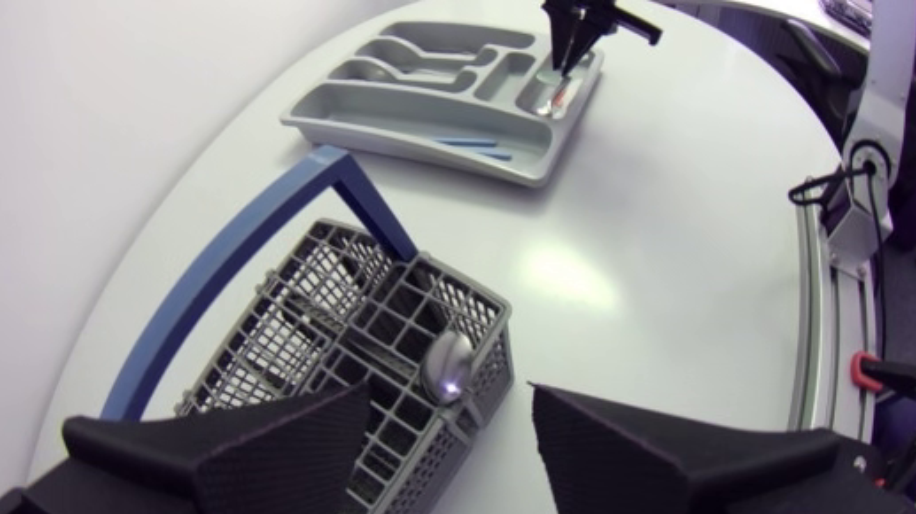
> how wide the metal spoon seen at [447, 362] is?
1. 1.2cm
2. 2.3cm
2
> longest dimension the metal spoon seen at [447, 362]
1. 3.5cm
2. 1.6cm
1
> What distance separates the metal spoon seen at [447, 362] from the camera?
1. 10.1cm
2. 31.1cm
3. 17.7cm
3
